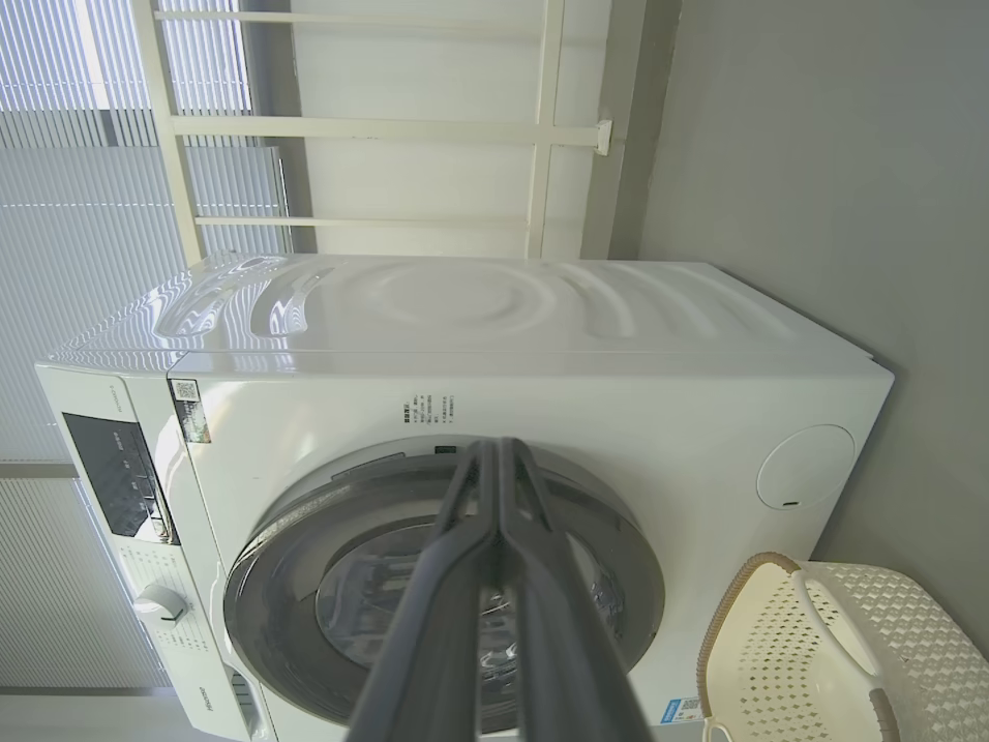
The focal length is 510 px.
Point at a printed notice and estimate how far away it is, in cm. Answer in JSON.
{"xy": [428, 410], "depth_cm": 42.7}
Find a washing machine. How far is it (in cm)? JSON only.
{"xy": [277, 402], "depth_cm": 41.6}
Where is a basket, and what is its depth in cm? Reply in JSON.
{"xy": [792, 681], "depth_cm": 57.6}
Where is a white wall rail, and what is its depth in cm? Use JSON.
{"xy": [535, 132], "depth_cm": 88.4}
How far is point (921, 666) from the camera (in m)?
0.360
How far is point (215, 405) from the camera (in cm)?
41.6
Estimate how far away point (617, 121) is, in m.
0.863
